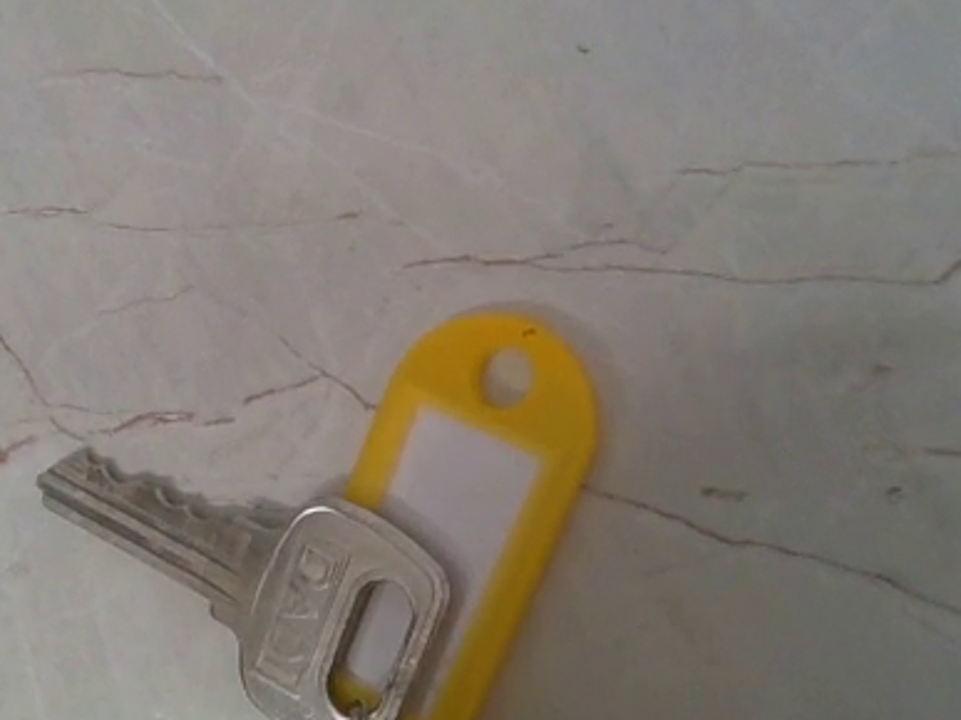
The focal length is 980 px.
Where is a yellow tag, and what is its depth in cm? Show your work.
Position in the image: (473, 465)
Edge pixels: (352, 477), (546, 560)
Size in pixels = √((546 − 352)² + (560 − 477)²) = 211 px
Physical size ≈ 2.2 cm
Depth = focal length × physical size / size in pixels = 980 × 2.2 / 211 = 10.2 cm
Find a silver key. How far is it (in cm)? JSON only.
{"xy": [284, 577], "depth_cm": 10.7}
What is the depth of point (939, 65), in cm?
8.5
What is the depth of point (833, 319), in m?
0.088
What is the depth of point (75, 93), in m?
0.118
